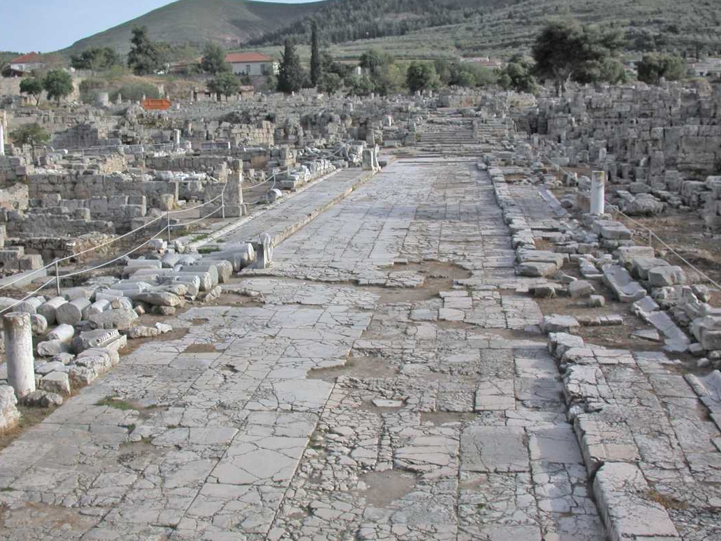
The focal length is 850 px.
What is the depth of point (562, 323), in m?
7.980
